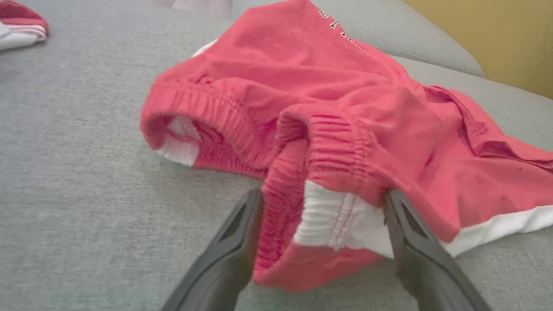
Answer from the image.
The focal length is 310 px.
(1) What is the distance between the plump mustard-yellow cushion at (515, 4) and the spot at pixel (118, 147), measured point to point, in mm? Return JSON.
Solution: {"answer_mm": 893}
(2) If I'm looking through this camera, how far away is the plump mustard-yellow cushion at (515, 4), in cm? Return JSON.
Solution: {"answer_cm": 66.6}
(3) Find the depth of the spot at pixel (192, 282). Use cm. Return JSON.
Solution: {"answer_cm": 7.1}
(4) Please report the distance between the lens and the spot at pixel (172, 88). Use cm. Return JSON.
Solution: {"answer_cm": 14.4}
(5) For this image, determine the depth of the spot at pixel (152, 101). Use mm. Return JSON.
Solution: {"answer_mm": 142}
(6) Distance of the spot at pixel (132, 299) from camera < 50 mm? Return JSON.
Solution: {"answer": false}
